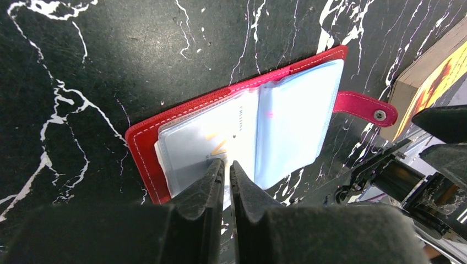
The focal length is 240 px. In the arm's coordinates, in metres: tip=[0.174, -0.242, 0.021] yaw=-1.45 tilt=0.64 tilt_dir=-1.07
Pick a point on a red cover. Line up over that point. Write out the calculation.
Red cover: pixel (357, 104)
Spot straight below the gripper: (217, 155)
Error right in the image ≈ 0.124 m
Error up in the image ≈ 0.006 m
Image right, in the arm's axes = (cos(yaw), sin(yaw)) = (cos(-1.45), sin(-1.45)) = (0.121, -0.993)
Image up, in the arm's axes = (-sin(yaw), cos(yaw)) = (0.993, 0.121)
Move = error right × image right + error up × image up = 0.124 × (0.121, -0.993) + 0.006 × (0.993, 0.121) = (0.021, -0.122) m
Target = tip + move = (0.174, -0.242) + (0.021, -0.122) = (0.195, -0.364) m
Distance to move = √(0.021² + (-0.122)²) = 0.124 m
Already lined up (within 0.02 m)? 0.124 ≥ 0.02, so no
